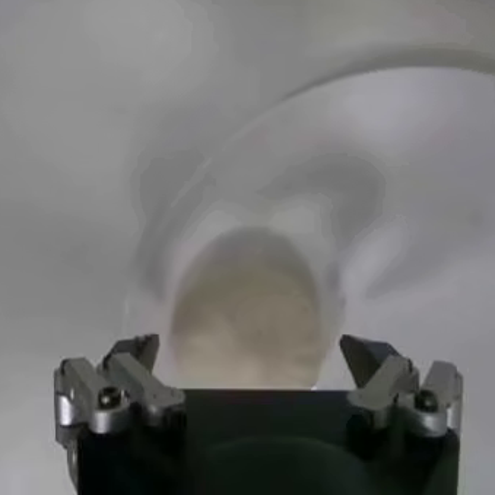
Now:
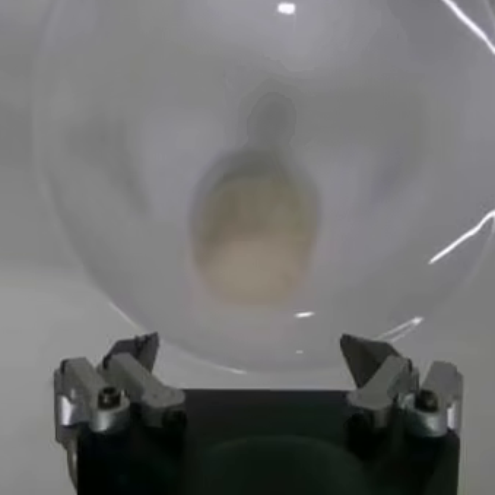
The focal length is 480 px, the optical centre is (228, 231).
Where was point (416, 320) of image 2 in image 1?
out of view
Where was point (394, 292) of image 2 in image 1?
out of view
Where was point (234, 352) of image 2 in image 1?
out of view
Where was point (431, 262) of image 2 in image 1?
out of view
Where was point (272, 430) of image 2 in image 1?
on the gripper
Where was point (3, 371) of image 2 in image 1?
out of view
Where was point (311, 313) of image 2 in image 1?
out of view
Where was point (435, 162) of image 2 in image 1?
out of view
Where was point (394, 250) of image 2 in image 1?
out of view
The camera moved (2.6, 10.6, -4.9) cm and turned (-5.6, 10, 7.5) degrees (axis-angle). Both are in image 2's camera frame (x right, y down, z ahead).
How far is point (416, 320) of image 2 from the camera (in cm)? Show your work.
In image 1: out of view, so can't triangulate
Estimated depth: about 35.0 cm
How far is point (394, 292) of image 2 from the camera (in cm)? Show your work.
In image 1: out of view, so can't triangulate
Estimated depth: about 34.6 cm
